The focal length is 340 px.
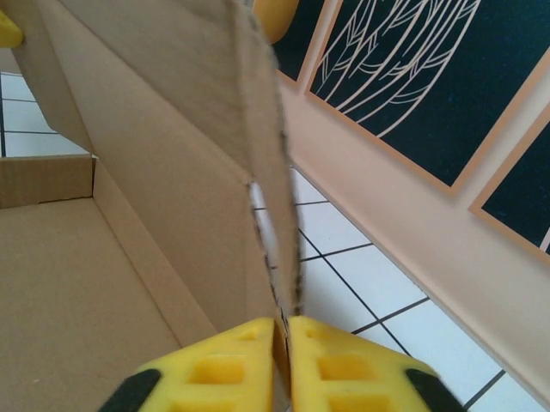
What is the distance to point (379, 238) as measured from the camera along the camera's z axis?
1.635 ft

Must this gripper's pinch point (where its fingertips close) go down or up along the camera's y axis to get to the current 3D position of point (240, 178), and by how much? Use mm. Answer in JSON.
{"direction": "up", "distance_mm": 46}

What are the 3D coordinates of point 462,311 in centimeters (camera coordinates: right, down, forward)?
(22.8, 12.3, 40.8)

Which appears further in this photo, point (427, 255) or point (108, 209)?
point (427, 255)

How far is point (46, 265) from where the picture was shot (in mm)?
274

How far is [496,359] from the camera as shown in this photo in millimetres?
360

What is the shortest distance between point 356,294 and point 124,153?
0.907 ft

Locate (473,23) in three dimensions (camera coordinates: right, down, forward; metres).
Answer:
(0.227, -0.213, 0.385)

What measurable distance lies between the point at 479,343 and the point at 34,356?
41.6cm

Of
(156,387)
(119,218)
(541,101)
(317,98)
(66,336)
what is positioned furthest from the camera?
(317,98)

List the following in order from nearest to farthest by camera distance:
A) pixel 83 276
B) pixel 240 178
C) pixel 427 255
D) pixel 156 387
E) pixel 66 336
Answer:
pixel 156 387
pixel 240 178
pixel 66 336
pixel 83 276
pixel 427 255

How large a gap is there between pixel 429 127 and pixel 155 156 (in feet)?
1.228

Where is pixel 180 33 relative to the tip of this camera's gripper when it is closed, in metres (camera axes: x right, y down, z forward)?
(-0.032, -0.091, 0.015)

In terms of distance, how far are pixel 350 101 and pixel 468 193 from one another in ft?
0.754

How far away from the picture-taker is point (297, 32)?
61.7cm

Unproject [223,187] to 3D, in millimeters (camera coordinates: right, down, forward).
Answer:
(-21, -9, 141)

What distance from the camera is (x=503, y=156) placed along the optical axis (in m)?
0.371

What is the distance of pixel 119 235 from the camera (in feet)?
1.017

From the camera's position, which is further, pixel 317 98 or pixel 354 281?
pixel 317 98

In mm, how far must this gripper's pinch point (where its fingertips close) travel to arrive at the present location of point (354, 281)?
315

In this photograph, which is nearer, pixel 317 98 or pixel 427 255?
pixel 427 255

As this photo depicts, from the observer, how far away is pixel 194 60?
4.35 inches

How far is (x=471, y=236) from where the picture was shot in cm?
40.2

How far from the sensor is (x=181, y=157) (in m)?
0.156

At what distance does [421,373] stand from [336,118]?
1.752 ft

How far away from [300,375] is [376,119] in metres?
0.487

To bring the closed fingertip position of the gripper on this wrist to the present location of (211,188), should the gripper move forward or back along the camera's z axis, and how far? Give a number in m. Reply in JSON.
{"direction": "forward", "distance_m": 0.056}
